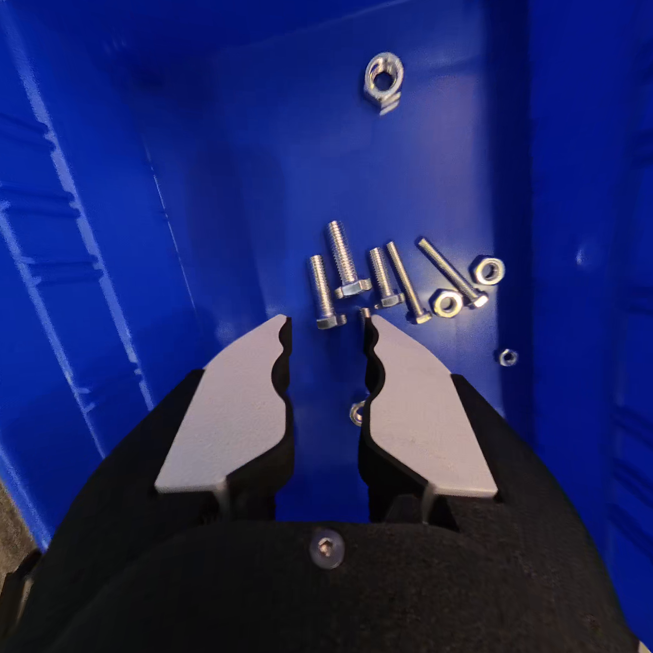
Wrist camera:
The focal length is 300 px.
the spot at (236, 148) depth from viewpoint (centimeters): 15
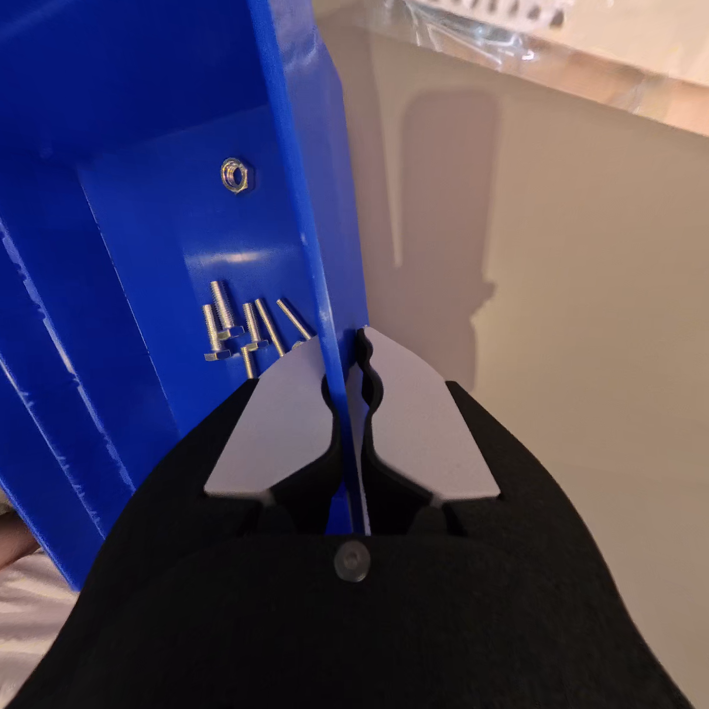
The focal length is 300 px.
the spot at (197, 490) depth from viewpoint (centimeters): 6
